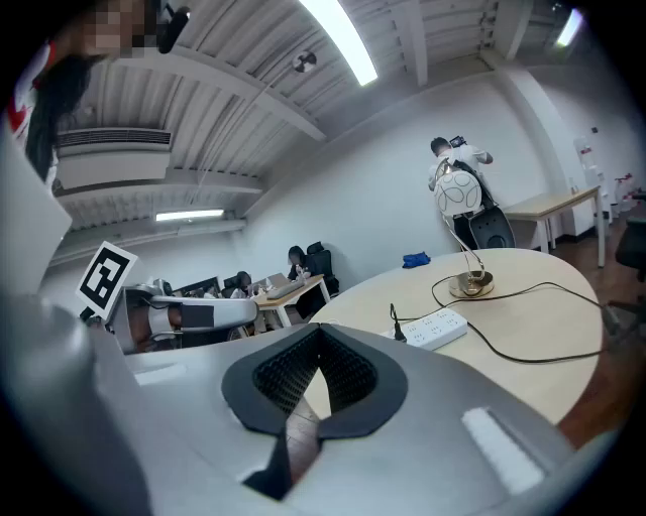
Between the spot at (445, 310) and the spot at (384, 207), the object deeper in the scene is the spot at (384, 207).
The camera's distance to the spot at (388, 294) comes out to 0.57 metres.
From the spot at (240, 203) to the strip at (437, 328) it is 3.77 metres.
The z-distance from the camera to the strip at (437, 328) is 0.25 metres.
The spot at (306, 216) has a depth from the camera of 2.27 metres.
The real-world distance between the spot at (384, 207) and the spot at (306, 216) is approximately 1.14 metres.
